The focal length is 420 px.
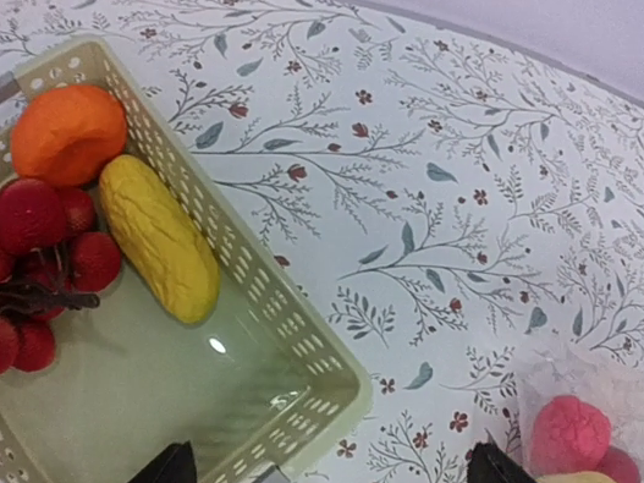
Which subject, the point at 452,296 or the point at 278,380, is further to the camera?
the point at 452,296

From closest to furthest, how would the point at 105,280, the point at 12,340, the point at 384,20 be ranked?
the point at 12,340, the point at 105,280, the point at 384,20

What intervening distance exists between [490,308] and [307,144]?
206mm

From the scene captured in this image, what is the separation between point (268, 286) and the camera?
0.224m

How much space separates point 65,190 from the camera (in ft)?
0.771

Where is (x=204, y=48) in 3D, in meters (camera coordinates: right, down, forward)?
(-0.108, -0.178, 0.346)

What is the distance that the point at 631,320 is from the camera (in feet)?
1.233

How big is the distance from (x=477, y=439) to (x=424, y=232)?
6.88 inches

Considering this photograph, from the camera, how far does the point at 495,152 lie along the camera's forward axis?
393 millimetres

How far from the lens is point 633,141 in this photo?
0.497 metres

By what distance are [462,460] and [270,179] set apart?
266 millimetres

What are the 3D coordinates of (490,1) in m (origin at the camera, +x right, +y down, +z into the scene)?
(0.206, -0.298, 0.429)

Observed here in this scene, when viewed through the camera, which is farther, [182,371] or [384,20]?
[384,20]

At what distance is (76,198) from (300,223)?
16.1 centimetres

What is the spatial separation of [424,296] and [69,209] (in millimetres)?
262

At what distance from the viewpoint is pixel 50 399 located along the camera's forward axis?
221mm

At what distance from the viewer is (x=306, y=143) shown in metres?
0.336

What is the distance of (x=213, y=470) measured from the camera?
0.235 metres

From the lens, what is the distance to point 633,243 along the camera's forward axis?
1.369ft

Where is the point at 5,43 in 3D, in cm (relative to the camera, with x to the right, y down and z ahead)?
(-31.1, -19.7, 29.7)

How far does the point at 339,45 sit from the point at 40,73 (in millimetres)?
276

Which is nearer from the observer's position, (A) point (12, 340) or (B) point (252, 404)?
(A) point (12, 340)

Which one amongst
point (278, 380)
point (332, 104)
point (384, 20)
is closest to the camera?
point (278, 380)
